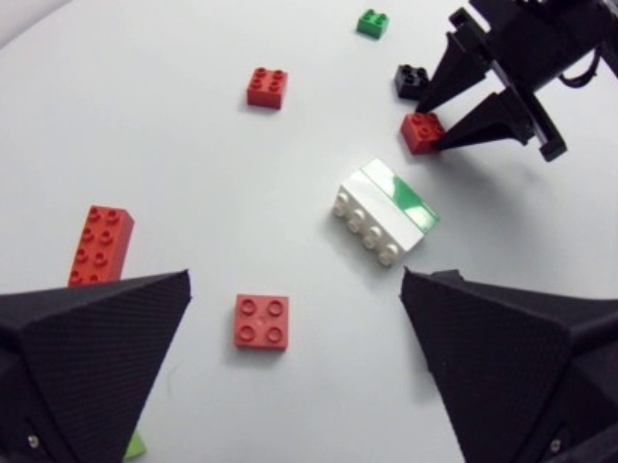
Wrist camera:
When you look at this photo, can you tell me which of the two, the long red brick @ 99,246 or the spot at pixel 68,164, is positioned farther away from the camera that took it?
spot at pixel 68,164
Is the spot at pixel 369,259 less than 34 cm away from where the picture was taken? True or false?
true
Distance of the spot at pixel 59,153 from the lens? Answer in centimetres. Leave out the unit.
24.6
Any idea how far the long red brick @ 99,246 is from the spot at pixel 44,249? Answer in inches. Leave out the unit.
2.7
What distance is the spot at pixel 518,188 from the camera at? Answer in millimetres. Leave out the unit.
282
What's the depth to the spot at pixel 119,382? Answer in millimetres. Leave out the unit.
65
